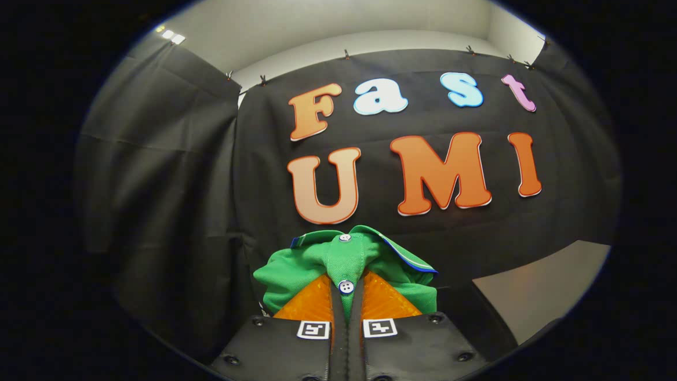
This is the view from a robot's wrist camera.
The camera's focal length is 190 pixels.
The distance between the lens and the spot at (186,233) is 57 cm.
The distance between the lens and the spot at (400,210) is 66 cm.
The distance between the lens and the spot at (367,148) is 73 cm.
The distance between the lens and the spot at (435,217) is 62 cm.
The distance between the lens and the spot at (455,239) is 59 cm.
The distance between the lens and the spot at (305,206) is 80 cm.
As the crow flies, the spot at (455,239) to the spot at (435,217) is 13 cm.
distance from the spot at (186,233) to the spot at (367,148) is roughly 85 cm
